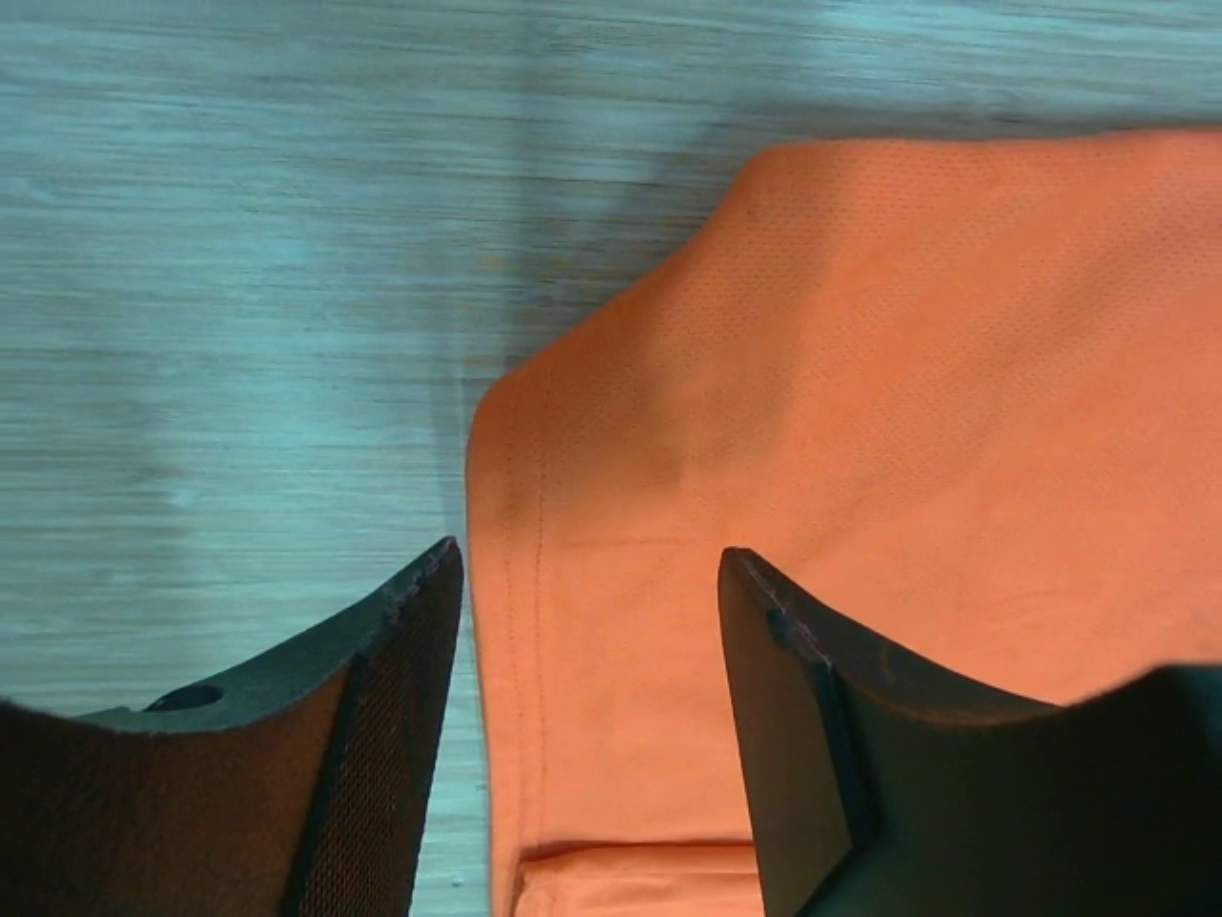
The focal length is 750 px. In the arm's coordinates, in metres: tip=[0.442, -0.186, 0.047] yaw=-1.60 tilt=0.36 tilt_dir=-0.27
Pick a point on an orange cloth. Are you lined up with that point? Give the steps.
Orange cloth: pixel (923, 373)
Where the gripper would land: (586, 484)
Error right in the image ≈ 0.075 m
Error up in the image ≈ 0.025 m
Image right, in the arm's axes = (cos(yaw), sin(yaw)) = (cos(-1.60), sin(-1.60)) = (-0.029, -1.000)
Image up, in the arm's axes = (-sin(yaw), cos(yaw)) = (1.000, -0.029)
Move = error right × image right + error up × image up = 0.075 × (-0.029, -1.000) + 0.025 × (1.000, -0.029) = (0.023, -0.076) m
Target = tip + move = (0.442, -0.186) + (0.023, -0.076) = (0.465, -0.262) m
Length of the move = √(0.023² + (-0.076)²) = 0.079 m
Lined up (within 0.02 m)? 0.079 ≥ 0.02, so no
